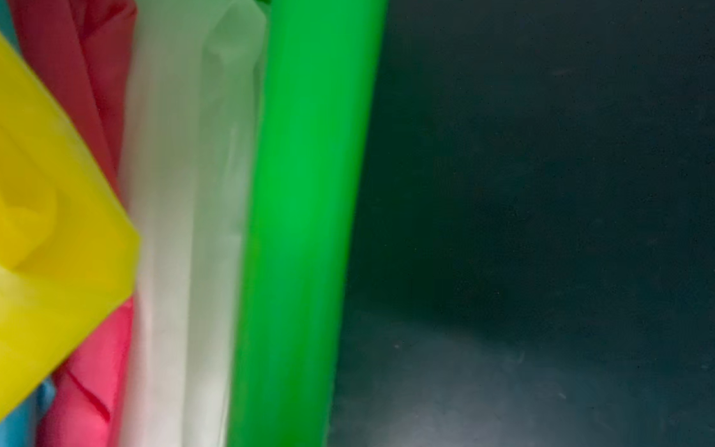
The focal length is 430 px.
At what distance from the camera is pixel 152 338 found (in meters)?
0.12

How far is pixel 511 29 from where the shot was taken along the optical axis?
0.15m

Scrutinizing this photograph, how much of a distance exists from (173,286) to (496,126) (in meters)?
0.11

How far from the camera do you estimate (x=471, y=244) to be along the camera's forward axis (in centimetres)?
15.0

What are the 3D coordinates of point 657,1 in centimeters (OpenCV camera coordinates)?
(8.6, -5.9, 14.7)

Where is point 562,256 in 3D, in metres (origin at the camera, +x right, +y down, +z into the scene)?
(0.063, 0.011, 0.146)

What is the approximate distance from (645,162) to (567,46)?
0.133 feet

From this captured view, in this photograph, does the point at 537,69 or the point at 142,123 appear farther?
the point at 537,69

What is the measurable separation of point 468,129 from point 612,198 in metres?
0.05

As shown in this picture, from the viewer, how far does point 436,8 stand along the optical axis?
15.7 centimetres

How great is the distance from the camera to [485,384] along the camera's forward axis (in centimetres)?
14.8

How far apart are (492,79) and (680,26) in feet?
0.17

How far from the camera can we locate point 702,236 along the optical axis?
0.14 metres

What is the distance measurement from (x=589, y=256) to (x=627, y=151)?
31mm

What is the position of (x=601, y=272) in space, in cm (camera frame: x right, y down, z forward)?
(7.3, 1.5, 14.4)

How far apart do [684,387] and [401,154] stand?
4.22 inches

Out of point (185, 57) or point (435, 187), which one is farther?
point (435, 187)

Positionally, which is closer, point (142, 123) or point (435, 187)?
point (142, 123)

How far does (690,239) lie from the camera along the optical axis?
0.463 feet

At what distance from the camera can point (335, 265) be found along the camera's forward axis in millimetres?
68

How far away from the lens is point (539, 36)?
0.497 ft
